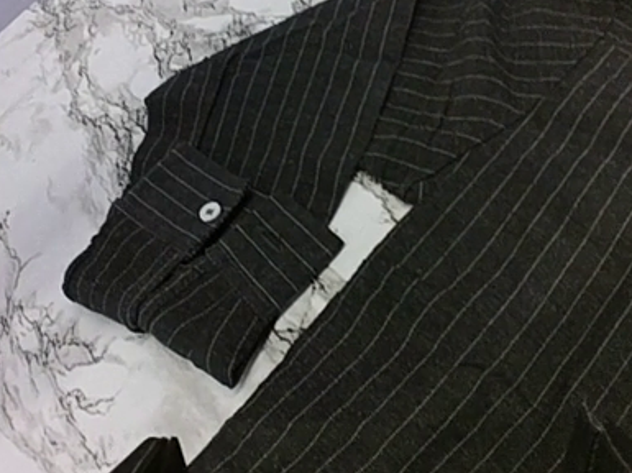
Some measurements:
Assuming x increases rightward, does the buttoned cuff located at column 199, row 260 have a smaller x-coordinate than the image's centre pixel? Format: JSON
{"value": "yes"}
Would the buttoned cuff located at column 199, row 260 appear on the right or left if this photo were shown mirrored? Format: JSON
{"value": "right"}
